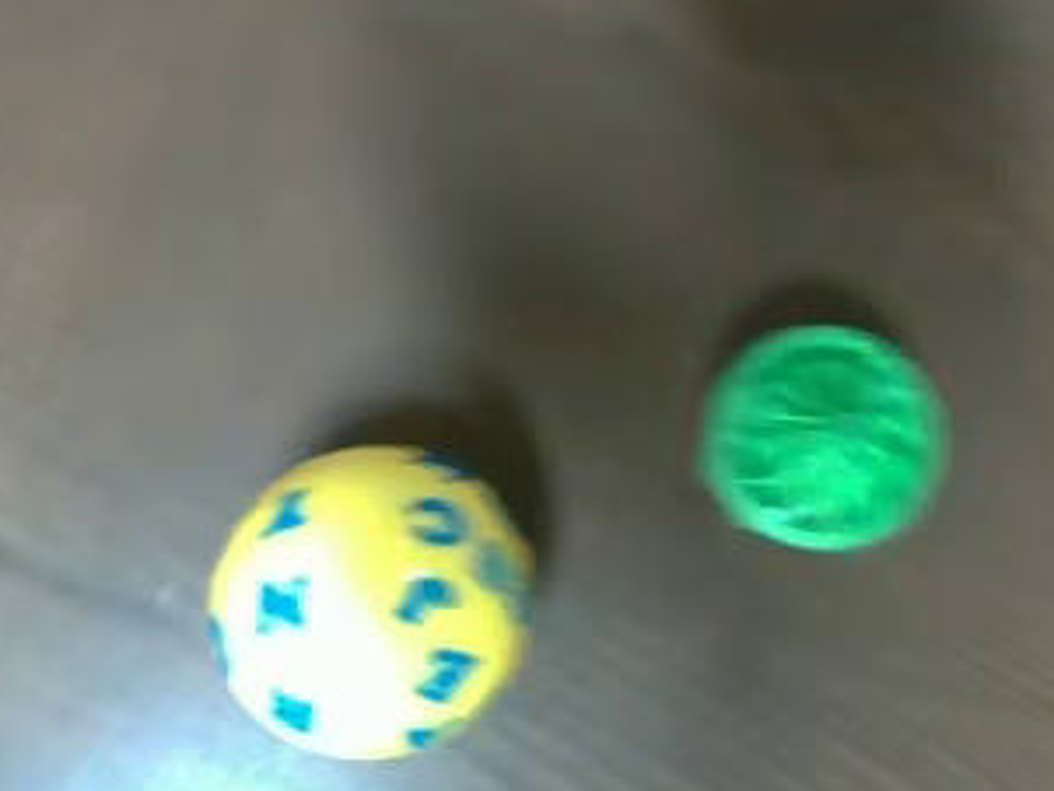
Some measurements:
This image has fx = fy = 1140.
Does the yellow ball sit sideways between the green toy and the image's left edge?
yes
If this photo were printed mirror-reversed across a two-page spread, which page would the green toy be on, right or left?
left
